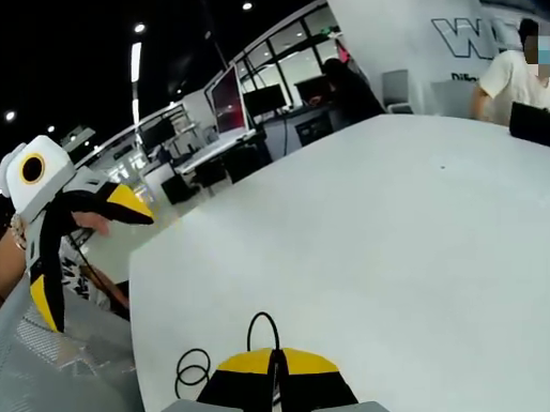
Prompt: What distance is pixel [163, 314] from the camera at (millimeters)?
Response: 257

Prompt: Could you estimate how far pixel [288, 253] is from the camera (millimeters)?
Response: 289

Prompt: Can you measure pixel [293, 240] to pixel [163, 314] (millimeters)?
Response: 212

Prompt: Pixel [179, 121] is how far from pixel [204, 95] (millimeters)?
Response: 890

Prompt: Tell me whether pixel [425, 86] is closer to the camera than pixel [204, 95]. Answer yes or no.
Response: yes

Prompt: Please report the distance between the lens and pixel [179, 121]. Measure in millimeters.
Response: 4865

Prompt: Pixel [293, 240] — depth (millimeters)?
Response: 310

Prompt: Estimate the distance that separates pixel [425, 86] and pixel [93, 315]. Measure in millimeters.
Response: 2369

